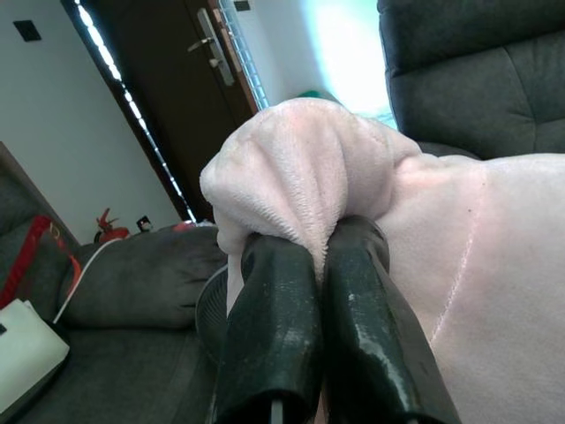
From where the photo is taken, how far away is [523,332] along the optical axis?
0.285ft

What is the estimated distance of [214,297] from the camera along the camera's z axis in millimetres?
761

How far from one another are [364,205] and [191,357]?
793mm

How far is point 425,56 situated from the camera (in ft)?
2.957

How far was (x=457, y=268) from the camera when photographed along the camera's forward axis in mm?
98

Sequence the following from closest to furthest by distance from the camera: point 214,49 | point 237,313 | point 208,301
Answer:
point 237,313 → point 208,301 → point 214,49

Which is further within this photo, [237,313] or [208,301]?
[208,301]

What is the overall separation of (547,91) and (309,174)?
978mm

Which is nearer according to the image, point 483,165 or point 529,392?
point 529,392

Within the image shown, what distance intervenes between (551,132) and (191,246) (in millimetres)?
896

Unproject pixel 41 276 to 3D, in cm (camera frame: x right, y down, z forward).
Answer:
(-69.2, 19.5, 100.8)

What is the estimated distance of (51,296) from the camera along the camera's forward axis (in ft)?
3.343

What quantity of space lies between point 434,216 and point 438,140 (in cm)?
89.8

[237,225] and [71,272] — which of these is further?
[71,272]

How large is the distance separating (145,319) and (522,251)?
34.60 inches

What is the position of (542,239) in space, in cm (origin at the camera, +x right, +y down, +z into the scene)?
(6.7, 0.8, 9.3)

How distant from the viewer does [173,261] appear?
862mm

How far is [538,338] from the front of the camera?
85mm

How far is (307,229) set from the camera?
79mm

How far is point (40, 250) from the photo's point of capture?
3.304 feet

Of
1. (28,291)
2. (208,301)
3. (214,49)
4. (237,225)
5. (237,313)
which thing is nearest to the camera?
(237,313)

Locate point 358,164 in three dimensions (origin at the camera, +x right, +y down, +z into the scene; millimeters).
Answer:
(21, -12, 100)

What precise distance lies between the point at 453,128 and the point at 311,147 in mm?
912
